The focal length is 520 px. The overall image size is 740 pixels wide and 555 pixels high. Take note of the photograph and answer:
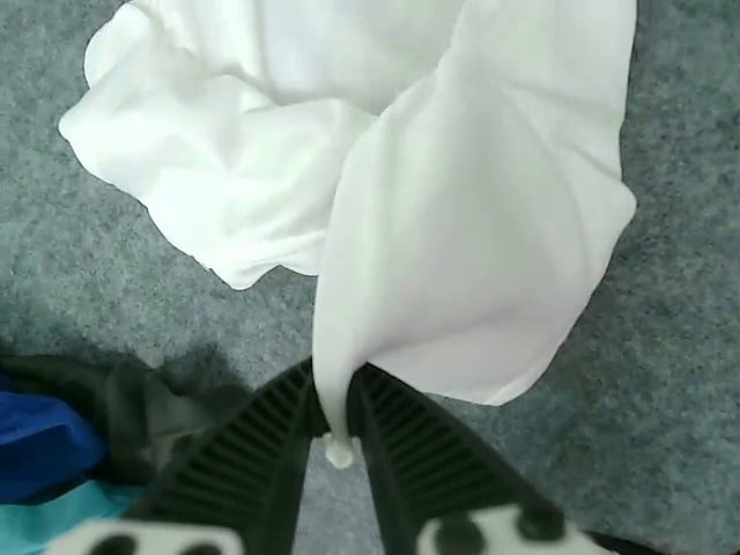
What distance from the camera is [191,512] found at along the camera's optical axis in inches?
3.20

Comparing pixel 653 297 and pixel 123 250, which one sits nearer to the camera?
pixel 653 297

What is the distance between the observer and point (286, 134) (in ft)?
0.667

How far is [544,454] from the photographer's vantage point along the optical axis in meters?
0.229

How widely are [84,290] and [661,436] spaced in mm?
269

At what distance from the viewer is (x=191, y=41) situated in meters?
0.221

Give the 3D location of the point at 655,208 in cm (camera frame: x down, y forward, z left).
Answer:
(-2.8, 21.2, -11.6)

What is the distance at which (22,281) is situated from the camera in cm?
25.7

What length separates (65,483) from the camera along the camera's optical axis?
0.699 ft

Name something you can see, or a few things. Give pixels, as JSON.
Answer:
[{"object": "white shirt", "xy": [463, 231]}]

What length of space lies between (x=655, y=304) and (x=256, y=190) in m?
0.169

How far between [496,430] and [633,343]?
0.068 m

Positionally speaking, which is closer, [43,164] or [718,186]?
[718,186]

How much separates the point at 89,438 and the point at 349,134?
168mm

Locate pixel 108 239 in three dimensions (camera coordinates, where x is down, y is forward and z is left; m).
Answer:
(-0.018, 0.248, 0.123)

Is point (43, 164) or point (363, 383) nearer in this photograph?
point (363, 383)

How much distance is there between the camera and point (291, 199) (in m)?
0.203

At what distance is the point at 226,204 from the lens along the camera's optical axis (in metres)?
0.209
